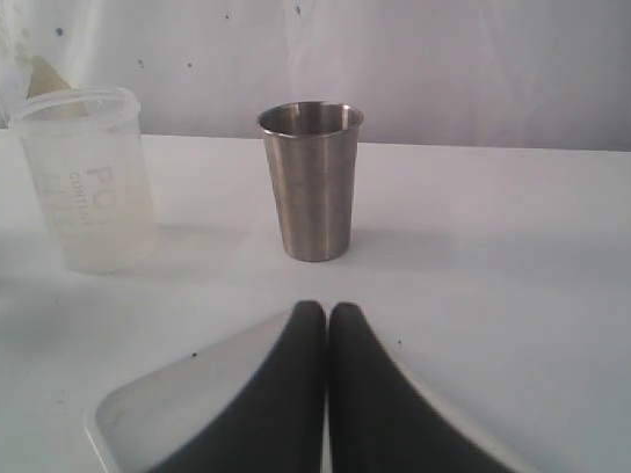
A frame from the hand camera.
the surface at (430,44) distance from viewpoint:
708 mm
the surface at (195,176) ↔ the surface at (430,44) distance:
337 mm
the surface at (195,176) distance to camera:
695 mm
the surface at (426,441) distance from lens:
71 mm
distance from camera to the surface at (114,204):
482 mm
depth of the surface at (154,31):
766 mm
3D distance between the surface at (154,31) and the surface at (426,441):
792 mm
sensor-to-surface at (164,446) distance:
340 mm
